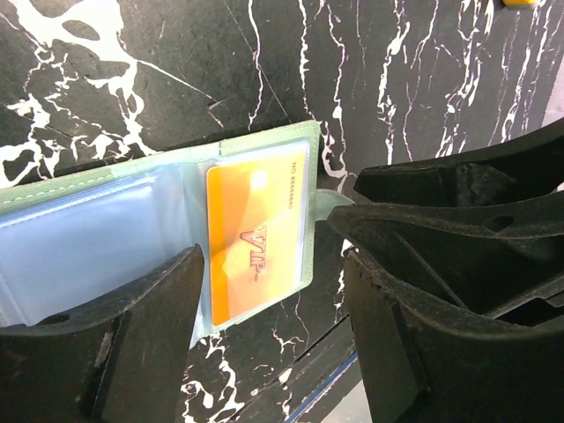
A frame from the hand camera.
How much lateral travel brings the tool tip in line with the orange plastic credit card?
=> left 0.8 centimeters
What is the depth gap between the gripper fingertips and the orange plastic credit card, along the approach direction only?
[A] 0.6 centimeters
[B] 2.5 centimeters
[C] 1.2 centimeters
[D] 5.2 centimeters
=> [B] 2.5 centimeters
